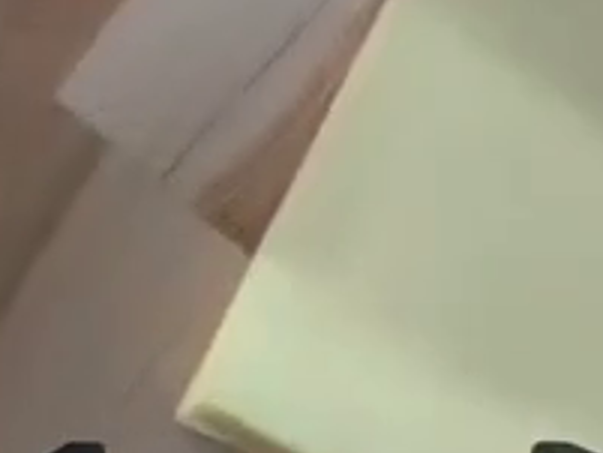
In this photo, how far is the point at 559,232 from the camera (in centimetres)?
14.6

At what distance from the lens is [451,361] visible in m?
0.142

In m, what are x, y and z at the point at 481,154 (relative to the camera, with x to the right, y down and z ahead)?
(0.026, -0.010, 0.144)

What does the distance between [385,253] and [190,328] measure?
30 mm

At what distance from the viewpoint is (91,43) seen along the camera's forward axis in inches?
5.24

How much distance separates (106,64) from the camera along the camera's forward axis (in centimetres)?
13.3

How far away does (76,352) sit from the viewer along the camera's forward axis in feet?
0.433

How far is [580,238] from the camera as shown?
14.6 centimetres

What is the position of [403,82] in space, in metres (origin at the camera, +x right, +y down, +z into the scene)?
(0.014, -0.020, 0.142)

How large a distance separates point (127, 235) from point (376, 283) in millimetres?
36

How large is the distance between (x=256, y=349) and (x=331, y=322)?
1.1 centimetres

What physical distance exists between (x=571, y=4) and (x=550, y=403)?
0.191 ft

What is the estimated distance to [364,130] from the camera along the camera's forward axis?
140mm

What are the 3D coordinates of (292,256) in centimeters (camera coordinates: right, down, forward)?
(-0.1, 0.4, 13.8)

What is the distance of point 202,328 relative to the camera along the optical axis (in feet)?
0.444

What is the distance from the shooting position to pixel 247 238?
0.137 meters

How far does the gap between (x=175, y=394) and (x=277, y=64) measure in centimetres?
4.8

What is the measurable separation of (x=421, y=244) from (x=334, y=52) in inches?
1.17
